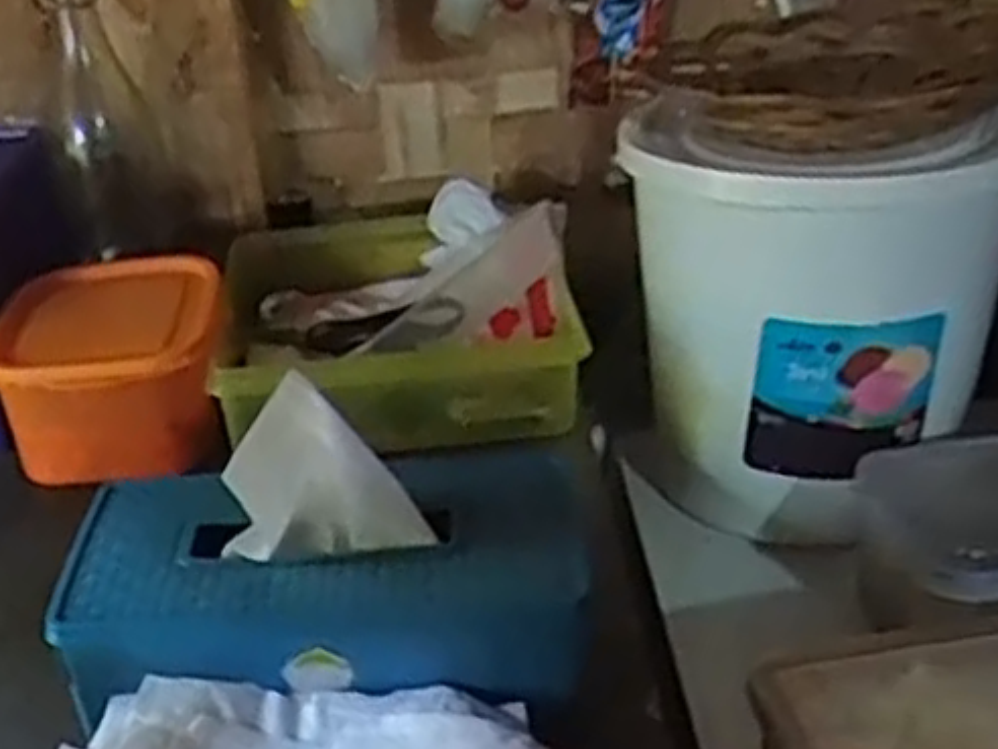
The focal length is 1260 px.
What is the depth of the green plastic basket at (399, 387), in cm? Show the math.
Edge pixels: (221, 339), (591, 339)
Physical size: about 26.0 cm
Apparent size = 591 - 221 = 370 px
Depth = focal length * physical size / apparent size = 1260 * 26.0 / 370 = 88.5 cm
